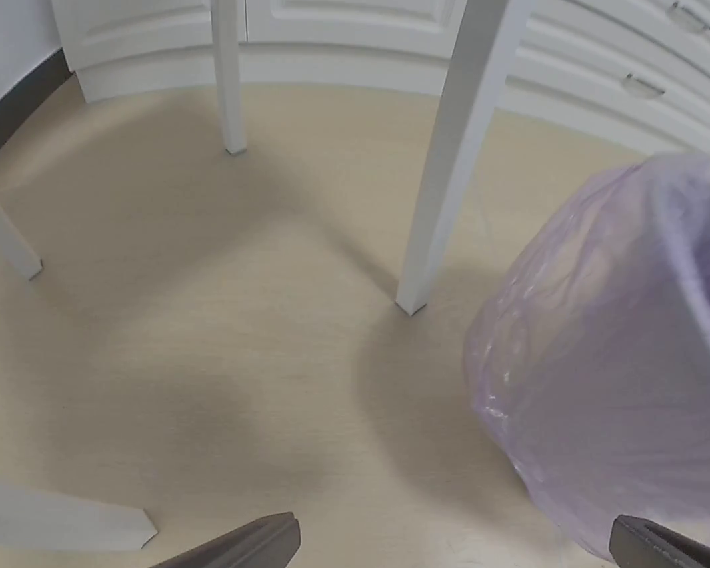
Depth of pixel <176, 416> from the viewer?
Somewhere near 294 millimetres.
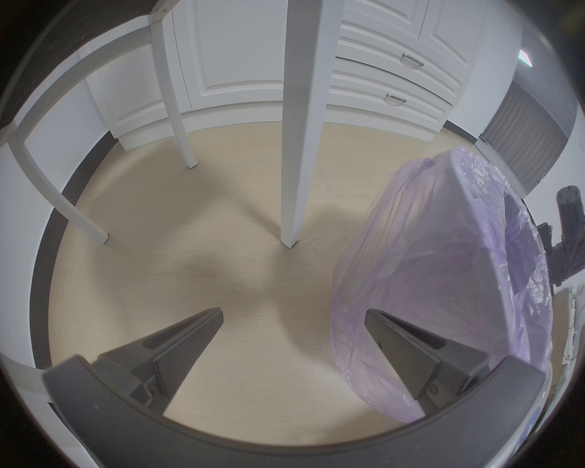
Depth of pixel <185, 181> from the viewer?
Somewhere near 364 millimetres.
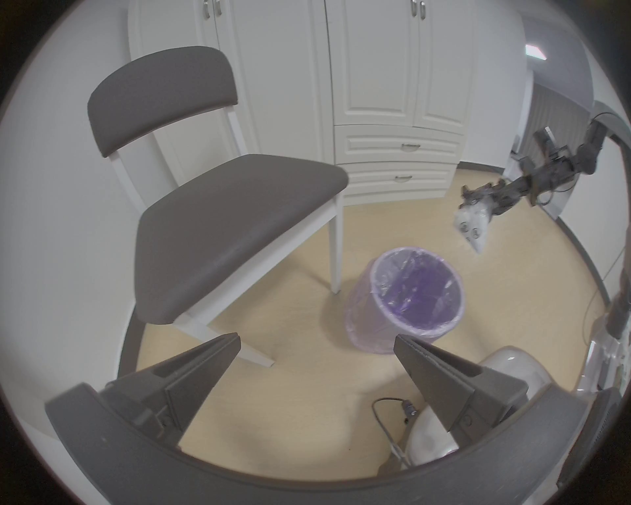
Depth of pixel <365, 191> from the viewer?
Somewhere near 903 millimetres.
